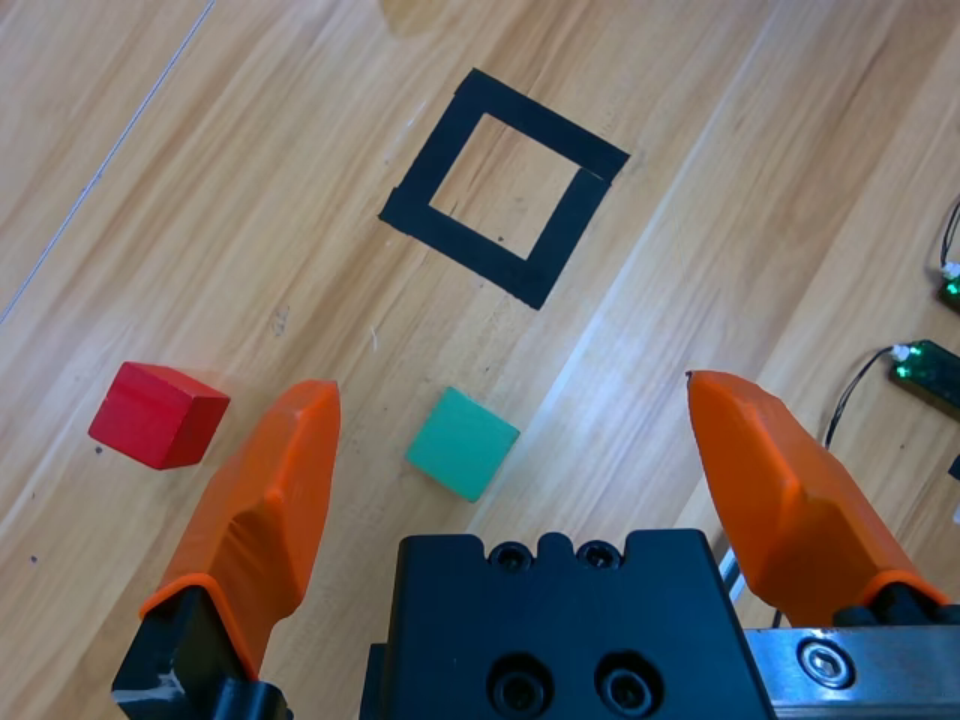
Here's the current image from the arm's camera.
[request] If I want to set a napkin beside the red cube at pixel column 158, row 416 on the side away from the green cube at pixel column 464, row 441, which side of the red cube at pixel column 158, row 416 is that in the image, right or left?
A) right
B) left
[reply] B
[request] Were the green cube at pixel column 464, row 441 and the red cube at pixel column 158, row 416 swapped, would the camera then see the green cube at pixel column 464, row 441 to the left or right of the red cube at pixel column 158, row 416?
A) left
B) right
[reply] A
